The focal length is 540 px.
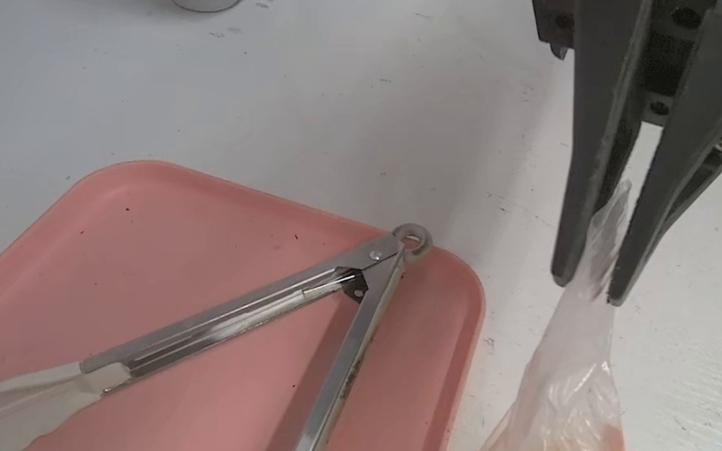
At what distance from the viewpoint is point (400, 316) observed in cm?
28.5

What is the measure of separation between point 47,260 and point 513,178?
268mm

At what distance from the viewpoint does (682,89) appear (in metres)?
0.129

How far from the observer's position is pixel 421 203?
338 millimetres

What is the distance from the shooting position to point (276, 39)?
457 millimetres

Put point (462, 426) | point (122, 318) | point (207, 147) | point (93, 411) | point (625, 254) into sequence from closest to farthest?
point (625, 254) → point (462, 426) → point (93, 411) → point (122, 318) → point (207, 147)

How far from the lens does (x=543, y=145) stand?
0.368m

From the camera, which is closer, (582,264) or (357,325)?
(582,264)

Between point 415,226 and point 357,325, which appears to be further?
point 415,226

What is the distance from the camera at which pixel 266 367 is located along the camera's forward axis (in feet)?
0.896

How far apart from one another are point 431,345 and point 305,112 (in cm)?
19.5

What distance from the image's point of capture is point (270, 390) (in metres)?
0.266

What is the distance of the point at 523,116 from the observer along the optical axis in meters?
0.389

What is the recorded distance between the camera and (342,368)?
0.269 m

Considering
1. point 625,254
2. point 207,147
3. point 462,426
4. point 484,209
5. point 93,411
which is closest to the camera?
point 625,254

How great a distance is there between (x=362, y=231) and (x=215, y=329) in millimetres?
93

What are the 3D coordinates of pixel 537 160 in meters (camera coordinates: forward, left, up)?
(0.359, -0.124, 0.041)

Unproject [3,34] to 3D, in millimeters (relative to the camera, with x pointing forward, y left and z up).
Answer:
(473, 248, 125)

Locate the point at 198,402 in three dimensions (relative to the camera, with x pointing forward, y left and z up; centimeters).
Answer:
(26.6, 7.1, -7.8)

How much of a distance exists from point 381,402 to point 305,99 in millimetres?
226

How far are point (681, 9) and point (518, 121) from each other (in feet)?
0.806

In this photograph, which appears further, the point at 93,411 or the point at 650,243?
the point at 93,411

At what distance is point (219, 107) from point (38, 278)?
15.0cm
